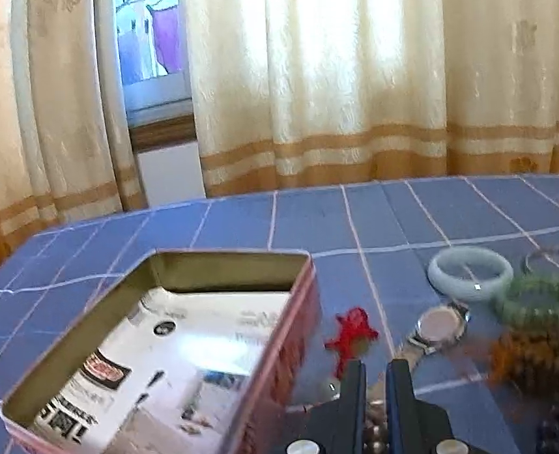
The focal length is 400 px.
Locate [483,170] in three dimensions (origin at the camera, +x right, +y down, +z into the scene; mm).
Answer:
(471, -143, 848)

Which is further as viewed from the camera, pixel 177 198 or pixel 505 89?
pixel 177 198

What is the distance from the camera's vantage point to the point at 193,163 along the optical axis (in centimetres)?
95.7

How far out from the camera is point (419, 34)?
75.7 cm

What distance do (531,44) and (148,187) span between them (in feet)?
3.215

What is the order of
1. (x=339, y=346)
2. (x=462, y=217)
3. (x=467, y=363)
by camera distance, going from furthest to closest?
1. (x=462, y=217)
2. (x=339, y=346)
3. (x=467, y=363)

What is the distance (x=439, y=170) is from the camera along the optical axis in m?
0.852

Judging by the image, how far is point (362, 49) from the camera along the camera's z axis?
2.523 ft

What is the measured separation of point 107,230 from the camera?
1.741 ft

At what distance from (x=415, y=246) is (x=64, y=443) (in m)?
0.340

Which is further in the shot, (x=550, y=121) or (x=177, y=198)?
(x=177, y=198)

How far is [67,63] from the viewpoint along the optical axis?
71.8 centimetres

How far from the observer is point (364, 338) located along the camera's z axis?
0.254 metres

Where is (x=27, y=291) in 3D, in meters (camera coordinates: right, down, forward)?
(-0.308, 0.065, 0.408)

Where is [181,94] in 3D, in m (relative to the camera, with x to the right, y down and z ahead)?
(-0.260, -0.335, 0.962)

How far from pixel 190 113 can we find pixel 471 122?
65.6 cm

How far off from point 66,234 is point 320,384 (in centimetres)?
49.6

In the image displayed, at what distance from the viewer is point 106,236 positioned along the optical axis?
516 millimetres

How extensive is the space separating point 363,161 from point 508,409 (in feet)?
2.375

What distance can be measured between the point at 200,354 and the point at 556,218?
40.4 cm

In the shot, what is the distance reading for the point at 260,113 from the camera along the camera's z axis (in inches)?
34.27

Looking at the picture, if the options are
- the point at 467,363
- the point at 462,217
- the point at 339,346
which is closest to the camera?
the point at 467,363
